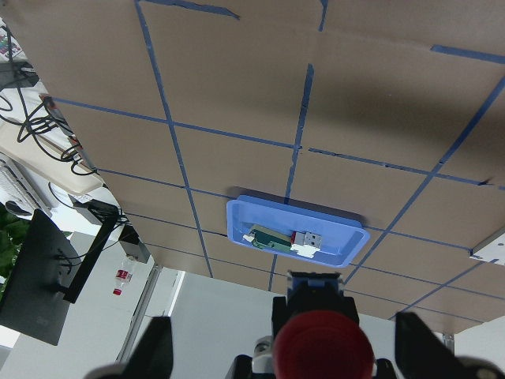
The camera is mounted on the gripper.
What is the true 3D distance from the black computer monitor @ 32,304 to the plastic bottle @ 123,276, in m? approx. 0.553 m
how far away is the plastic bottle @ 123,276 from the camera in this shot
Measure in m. approx. 1.628 m
